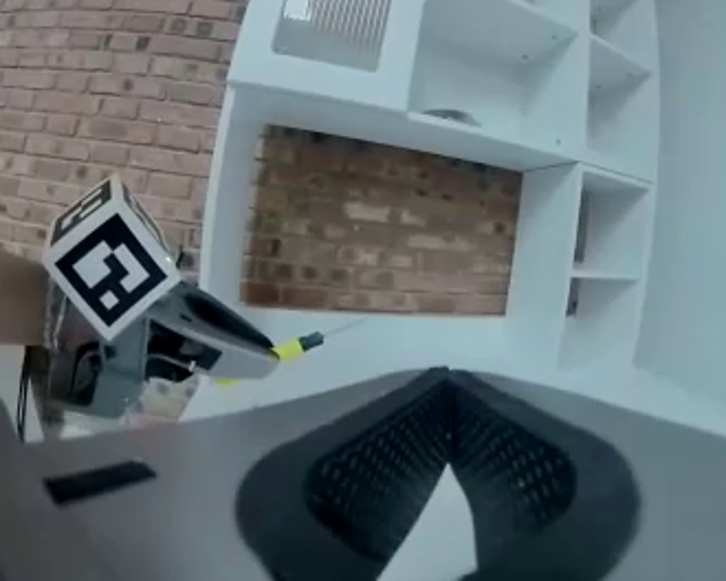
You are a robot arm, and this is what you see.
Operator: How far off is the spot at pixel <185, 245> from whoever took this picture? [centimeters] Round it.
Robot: ~82 cm
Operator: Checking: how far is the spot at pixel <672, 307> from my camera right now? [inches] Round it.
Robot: ~30 in
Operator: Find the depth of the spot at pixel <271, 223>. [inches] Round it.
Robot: ~33 in
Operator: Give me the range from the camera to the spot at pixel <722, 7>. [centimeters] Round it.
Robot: ~38 cm
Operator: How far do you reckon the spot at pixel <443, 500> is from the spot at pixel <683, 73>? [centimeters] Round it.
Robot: ~134 cm
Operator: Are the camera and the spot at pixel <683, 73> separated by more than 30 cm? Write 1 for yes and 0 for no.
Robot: 1
